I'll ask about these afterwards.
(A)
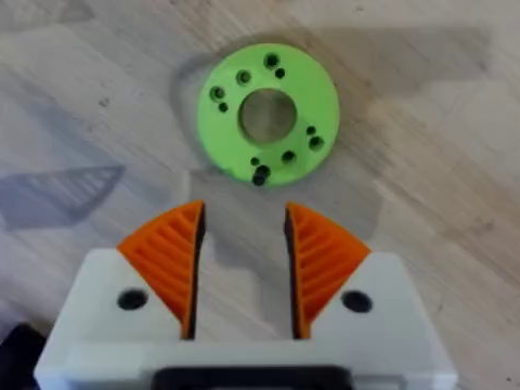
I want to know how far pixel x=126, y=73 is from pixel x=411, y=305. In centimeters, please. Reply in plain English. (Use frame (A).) As the crow flies, pixel x=126, y=73 to pixel x=411, y=305 is 22.5 cm.
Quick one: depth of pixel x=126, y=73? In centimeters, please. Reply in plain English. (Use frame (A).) From the lens, pixel x=126, y=73 is about 25.8 cm away.
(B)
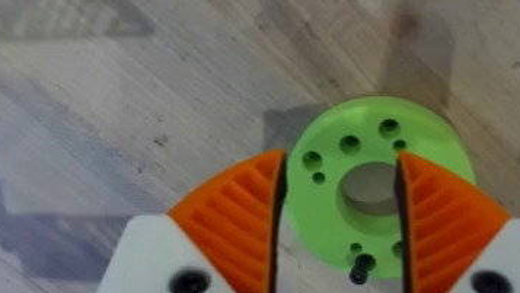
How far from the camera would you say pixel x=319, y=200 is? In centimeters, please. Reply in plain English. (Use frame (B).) The distance between the lens and pixel x=319, y=200 is 24.8 cm.
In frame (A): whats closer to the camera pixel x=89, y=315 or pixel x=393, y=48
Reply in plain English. From the camera's viewpoint, the closer of pixel x=89, y=315 and pixel x=393, y=48 is pixel x=89, y=315.
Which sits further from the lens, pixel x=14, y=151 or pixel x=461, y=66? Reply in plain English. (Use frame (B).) Given pixel x=461, y=66 and pixel x=14, y=151, the farther one from the lens is pixel x=14, y=151.
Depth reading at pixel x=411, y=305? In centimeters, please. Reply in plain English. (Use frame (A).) From where the picture was taken, pixel x=411, y=305 is about 11.4 cm away.
